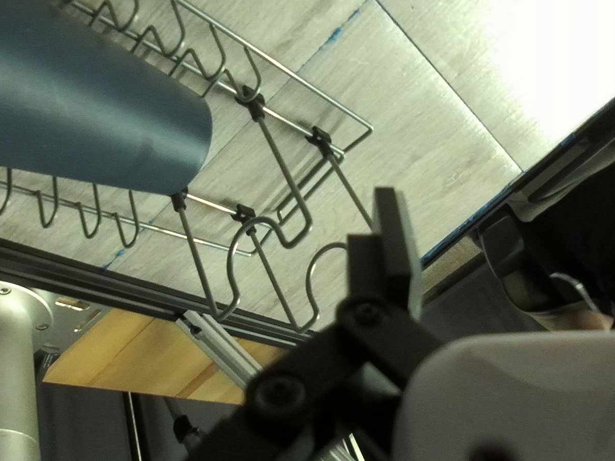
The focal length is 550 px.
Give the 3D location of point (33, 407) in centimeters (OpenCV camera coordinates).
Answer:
(-18.1, 11.7, 38.0)

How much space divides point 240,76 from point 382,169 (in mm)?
171

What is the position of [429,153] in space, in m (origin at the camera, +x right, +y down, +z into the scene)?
(0.111, -0.071, 0.496)

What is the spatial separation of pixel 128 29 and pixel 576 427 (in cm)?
31.5

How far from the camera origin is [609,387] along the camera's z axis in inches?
2.80

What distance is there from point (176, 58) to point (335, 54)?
11.0cm

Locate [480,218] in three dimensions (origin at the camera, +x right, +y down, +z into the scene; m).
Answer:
(0.193, -0.013, 0.606)

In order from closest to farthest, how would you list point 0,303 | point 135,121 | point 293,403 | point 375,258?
point 293,403
point 375,258
point 135,121
point 0,303

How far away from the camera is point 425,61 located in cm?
41.8

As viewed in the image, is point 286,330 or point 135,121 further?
point 286,330

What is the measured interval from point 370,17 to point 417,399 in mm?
343

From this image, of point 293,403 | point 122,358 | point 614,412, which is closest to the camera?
point 614,412

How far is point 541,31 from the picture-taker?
17.40 inches

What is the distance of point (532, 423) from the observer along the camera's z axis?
0.223ft

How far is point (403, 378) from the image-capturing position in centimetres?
9.1

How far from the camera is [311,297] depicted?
1.885ft

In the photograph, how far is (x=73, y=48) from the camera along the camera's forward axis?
0.762ft

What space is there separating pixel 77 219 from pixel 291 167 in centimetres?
16.2

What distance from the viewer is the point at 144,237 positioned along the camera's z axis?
1.434ft

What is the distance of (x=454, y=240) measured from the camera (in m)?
0.62

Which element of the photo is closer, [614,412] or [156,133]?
[614,412]

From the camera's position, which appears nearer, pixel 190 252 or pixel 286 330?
pixel 190 252

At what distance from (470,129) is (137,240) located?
303mm
